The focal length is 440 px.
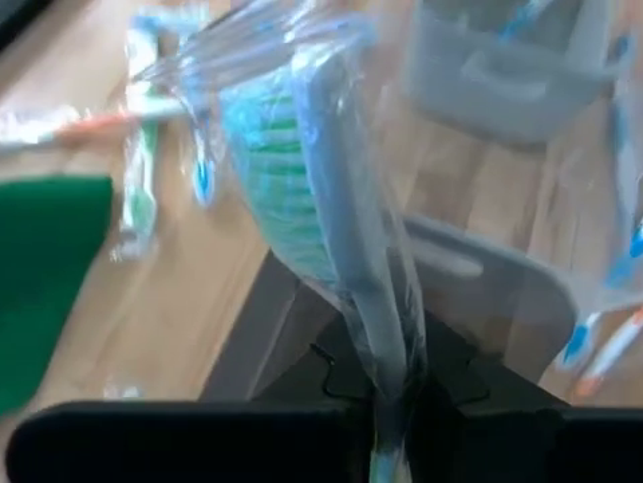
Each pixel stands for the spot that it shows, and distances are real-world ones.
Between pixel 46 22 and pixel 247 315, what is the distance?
305 mm

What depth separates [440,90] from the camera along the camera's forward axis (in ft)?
1.036

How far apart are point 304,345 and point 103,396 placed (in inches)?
4.61

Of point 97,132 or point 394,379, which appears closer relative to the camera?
point 394,379

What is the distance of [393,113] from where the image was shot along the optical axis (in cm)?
34.5

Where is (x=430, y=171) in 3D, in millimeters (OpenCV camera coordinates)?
(83, -53, 324)

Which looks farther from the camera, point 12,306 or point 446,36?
point 446,36

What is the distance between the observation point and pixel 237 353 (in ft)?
0.856

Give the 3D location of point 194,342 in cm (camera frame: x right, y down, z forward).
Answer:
(-7.6, 6.1, 26.3)

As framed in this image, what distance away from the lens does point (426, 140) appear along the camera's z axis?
337mm

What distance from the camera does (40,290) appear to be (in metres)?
0.257

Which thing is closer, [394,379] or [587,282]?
[394,379]

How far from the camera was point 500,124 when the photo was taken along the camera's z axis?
325 mm

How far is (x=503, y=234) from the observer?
305mm

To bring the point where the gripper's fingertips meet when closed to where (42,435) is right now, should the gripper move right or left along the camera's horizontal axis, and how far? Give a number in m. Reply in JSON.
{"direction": "left", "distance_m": 0.037}

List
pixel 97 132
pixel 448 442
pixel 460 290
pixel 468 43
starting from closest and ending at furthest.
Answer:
pixel 448 442 → pixel 460 290 → pixel 468 43 → pixel 97 132

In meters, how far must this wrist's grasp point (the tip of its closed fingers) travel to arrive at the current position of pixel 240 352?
0.171

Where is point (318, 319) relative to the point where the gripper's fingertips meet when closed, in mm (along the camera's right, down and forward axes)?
(-17, 30, 169)

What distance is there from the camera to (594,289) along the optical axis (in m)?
0.290

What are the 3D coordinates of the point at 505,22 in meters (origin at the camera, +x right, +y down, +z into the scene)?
(0.170, -0.202, 0.391)

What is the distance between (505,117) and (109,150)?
289mm

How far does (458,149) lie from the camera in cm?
33.4

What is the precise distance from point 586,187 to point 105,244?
349 mm

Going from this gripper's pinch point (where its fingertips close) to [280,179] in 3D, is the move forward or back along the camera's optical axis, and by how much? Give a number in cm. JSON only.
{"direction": "back", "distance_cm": 3.6}

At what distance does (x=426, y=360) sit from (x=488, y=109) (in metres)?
0.291

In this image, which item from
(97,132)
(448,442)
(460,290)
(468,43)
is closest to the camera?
(448,442)

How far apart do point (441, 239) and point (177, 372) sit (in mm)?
168
